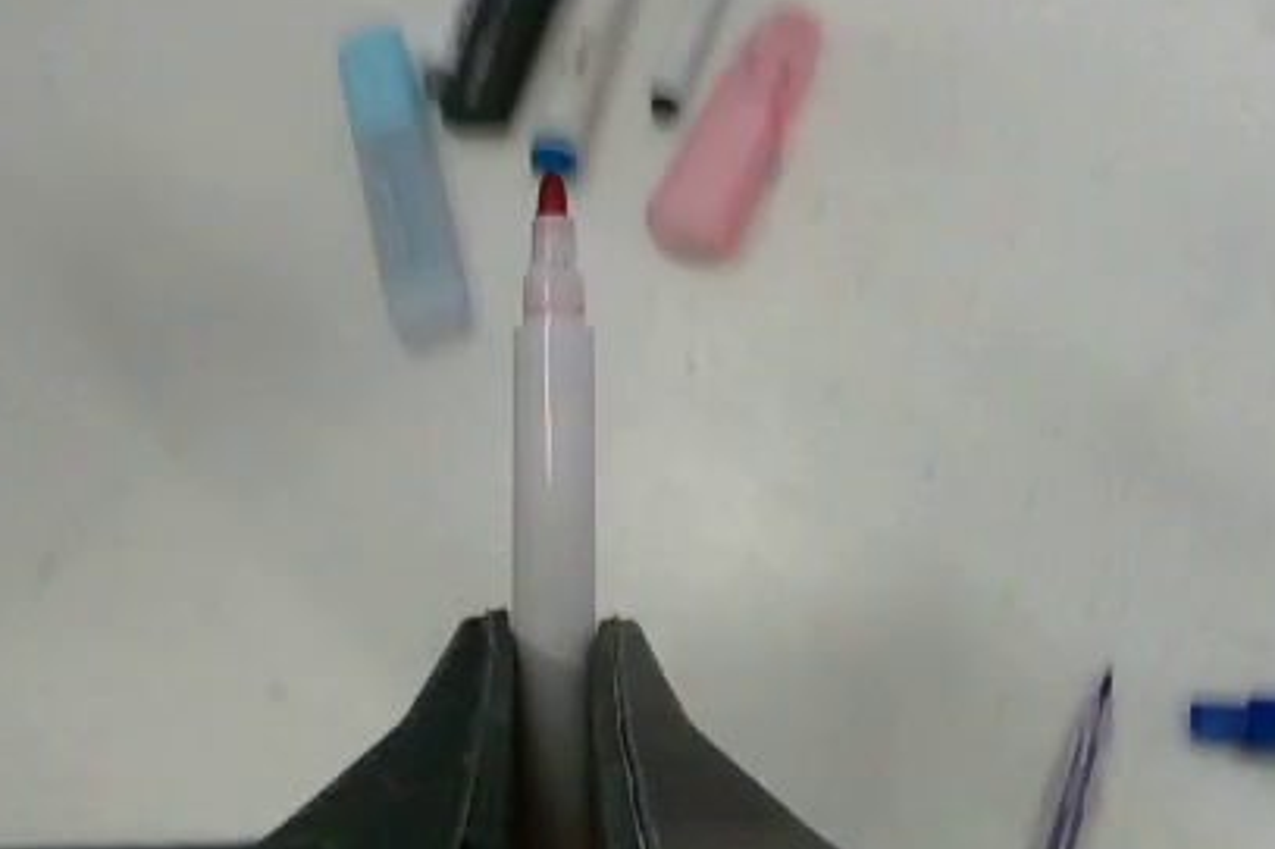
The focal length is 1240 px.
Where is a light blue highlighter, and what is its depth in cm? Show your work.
Location: (408, 214)
Endpoints: (363, 194), (443, 178)
Size in pixels = sqrt((443 - 363)**2 + (194 - 178)**2) = 82 px
True size ~ 2.5 cm
Depth = focal length * true size / size in pixels = 1240 * 2.5 / 82 = 37.8 cm
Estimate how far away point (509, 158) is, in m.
0.387
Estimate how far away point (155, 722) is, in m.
0.346
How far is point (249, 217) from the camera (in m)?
0.412
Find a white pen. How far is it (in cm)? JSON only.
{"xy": [556, 346], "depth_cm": 14.6}
